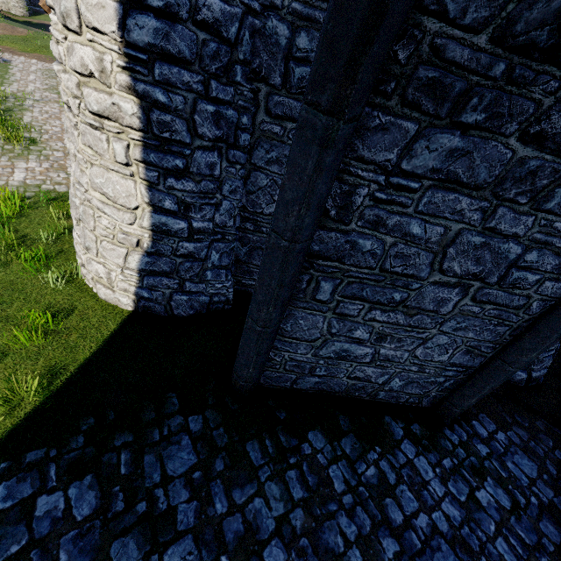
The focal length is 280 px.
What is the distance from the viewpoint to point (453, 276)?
11.5 feet

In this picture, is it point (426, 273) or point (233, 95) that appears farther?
point (233, 95)

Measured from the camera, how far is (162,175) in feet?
14.4

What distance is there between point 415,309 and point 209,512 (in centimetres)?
373

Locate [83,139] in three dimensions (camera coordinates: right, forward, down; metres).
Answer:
(-2.98, 4.25, -2.13)

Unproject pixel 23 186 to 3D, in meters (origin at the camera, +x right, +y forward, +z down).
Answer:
(-7.22, 7.87, -2.64)

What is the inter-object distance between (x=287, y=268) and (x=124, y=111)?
10.5 ft

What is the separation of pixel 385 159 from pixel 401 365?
11.3 feet

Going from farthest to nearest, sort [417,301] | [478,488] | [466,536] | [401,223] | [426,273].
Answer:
1. [478,488]
2. [466,536]
3. [417,301]
4. [426,273]
5. [401,223]

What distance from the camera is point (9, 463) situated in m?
3.40

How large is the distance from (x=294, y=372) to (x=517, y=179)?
12.7 feet

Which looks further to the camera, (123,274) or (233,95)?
(123,274)

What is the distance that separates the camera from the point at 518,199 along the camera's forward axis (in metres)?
2.87

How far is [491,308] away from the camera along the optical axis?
12.7ft

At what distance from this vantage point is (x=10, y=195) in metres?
7.04

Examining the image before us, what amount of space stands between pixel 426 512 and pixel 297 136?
543cm

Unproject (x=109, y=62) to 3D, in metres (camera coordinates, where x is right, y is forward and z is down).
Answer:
(-2.17, 3.55, -2.75)

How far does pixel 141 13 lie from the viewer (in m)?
3.33

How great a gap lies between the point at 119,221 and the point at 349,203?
12.7ft

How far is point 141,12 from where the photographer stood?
334 cm

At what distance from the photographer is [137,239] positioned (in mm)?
4914

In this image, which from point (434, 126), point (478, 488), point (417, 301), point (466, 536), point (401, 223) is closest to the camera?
point (434, 126)

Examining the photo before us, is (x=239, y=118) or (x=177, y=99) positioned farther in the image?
(x=239, y=118)
